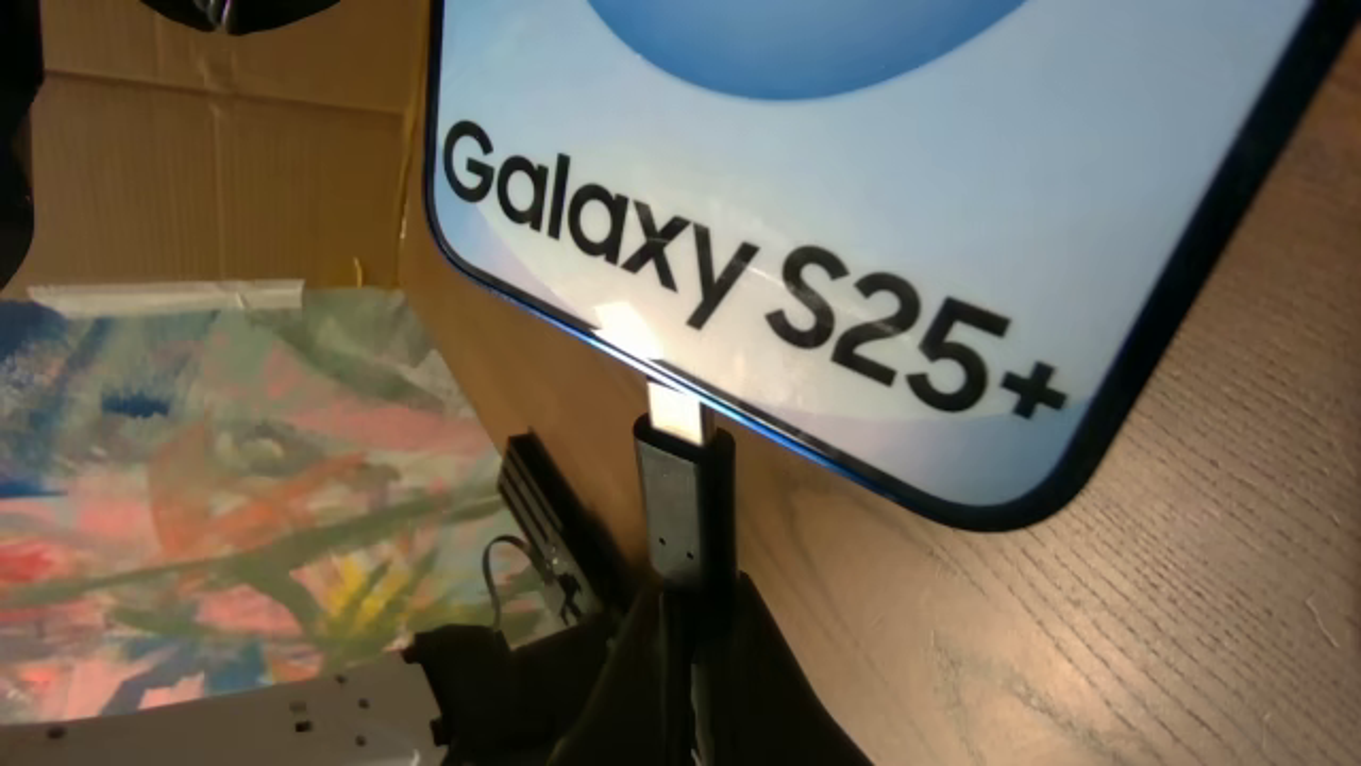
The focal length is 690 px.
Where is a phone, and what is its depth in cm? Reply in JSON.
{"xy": [872, 209], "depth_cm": 5.4}
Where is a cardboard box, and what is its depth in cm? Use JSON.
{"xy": [224, 141], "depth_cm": 65.9}
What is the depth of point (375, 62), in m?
0.688
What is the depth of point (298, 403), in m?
0.884
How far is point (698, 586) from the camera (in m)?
0.087
